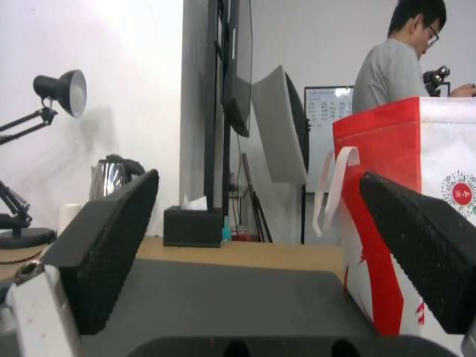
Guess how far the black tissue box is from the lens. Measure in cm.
Approx. 84.8 centimeters.

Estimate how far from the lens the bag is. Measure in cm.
Approx. 31.7 centimeters.

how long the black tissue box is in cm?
Approx. 20.0 centimeters.

